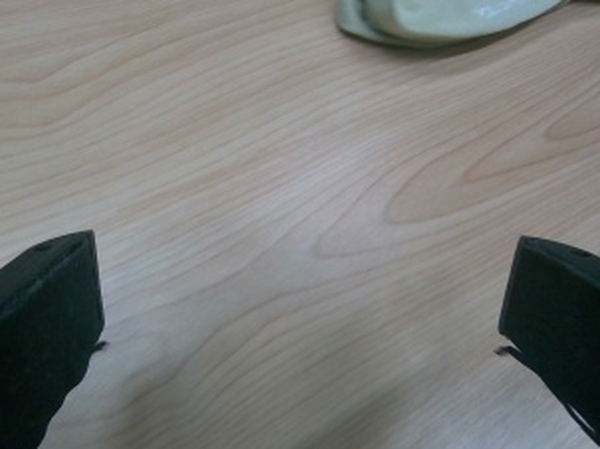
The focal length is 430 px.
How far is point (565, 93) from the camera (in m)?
0.192
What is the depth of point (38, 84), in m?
0.167
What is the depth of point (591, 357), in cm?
7.2
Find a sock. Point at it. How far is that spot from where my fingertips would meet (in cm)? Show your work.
Where the fingertips would meet: at (298, 266), depth ≈ 11.4 cm
Sock: at (444, 20), depth ≈ 19.8 cm
Forward = object depth − fingertip depth = 19.8 − 11.4 = 8.4 cm
Right of the fingertips ≈ 7.5 cm
Down from the fingertips ≈ -10.9 cm
Total distance = √(forward² + right² + down²) = √(8.4² + 7.5² + (-10.9)²) = 15.7 cm
